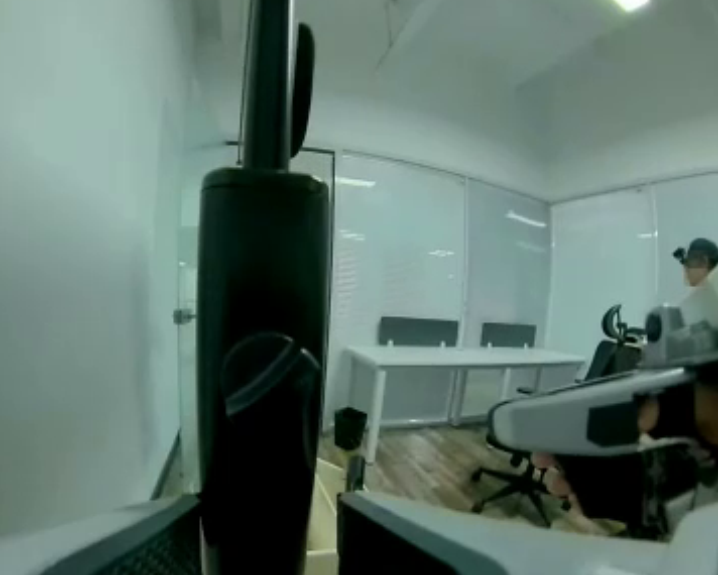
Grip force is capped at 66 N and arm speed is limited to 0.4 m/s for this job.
- Determine the distance from point (525, 269) to point (460, 380). Tell me briefly.
- Estimated: 1.38 metres.
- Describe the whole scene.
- A large black upright object fills the left-centre of the view, with grey and white gripper parts along the bottom and right. Behind it is an office room with frosted glass walls, a long white table, a black bin and a wheeled chair on a wood-look floor. Someone wearing a dark cap is partly visible at the right edge.
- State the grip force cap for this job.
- 66 N
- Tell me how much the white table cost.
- I can't tell the table's price from a photo.
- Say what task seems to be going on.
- A gripper seems to be holding or handling a tall black object in an office room.
- What is the Euclidean distance between point (460, 325) and the frame post @ (263, 364)? Tell me briefly.
- Approximately 3.07 metres.
